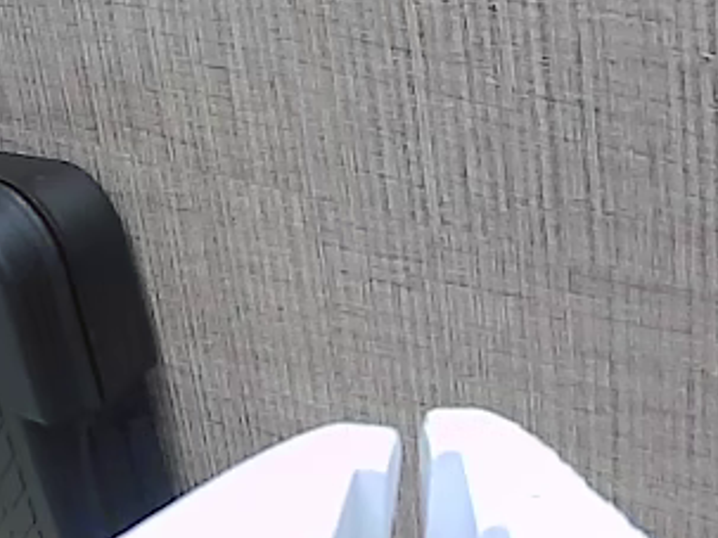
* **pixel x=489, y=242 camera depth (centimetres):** 12
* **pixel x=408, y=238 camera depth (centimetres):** 12
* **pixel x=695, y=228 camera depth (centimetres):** 10
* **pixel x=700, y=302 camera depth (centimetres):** 11
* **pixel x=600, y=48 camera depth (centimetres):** 10
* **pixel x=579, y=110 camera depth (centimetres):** 10
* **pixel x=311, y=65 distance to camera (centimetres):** 12
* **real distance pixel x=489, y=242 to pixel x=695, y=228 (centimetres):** 2
